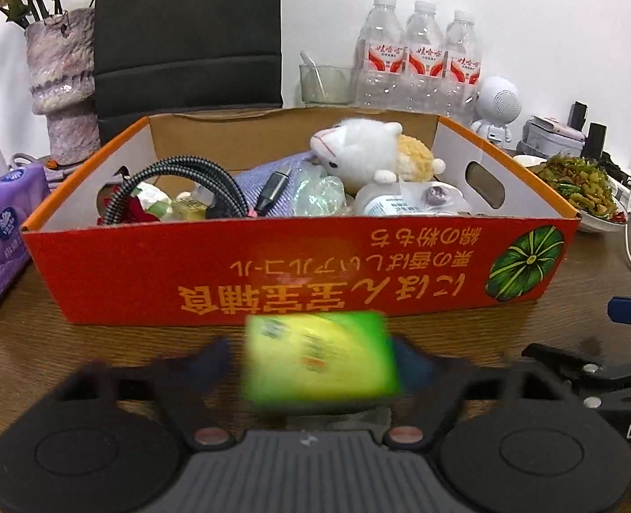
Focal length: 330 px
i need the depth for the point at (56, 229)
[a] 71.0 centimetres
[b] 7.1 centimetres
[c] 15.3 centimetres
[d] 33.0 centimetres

c

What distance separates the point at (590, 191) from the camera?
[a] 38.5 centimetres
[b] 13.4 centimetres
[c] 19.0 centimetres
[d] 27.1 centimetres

d

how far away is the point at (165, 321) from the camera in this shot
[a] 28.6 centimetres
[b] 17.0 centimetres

b

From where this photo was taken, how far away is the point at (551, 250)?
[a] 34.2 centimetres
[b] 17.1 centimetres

b

